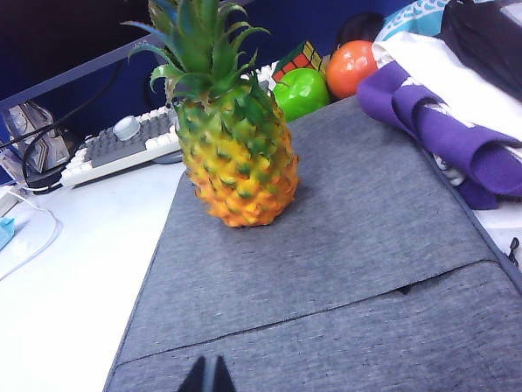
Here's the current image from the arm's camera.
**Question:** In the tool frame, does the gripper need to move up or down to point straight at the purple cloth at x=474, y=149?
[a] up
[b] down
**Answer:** b

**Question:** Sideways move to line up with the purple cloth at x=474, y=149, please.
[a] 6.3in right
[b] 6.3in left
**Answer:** a

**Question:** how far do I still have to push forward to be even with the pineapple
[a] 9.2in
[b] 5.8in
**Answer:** a

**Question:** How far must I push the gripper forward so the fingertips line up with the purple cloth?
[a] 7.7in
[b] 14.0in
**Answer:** a

